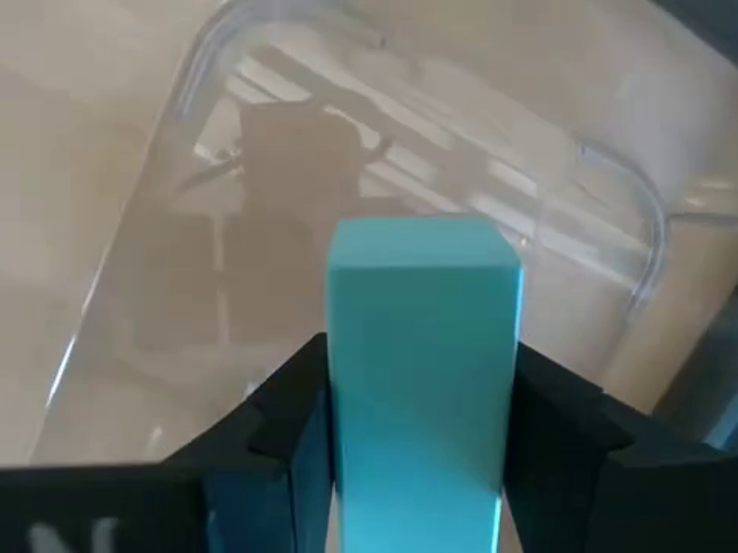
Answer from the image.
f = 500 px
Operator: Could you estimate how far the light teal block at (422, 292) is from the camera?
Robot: 3.0 inches.
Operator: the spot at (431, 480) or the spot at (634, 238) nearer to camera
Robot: The spot at (431, 480).
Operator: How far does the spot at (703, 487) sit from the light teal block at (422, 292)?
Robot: 1.7 inches.
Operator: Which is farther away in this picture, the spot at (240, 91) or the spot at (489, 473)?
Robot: The spot at (240, 91).
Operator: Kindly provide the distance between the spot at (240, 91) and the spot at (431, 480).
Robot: 3.9 inches.
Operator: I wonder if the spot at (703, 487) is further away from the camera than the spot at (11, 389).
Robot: No.
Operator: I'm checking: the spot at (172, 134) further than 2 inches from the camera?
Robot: Yes.
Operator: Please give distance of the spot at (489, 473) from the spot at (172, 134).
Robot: 4.2 inches.
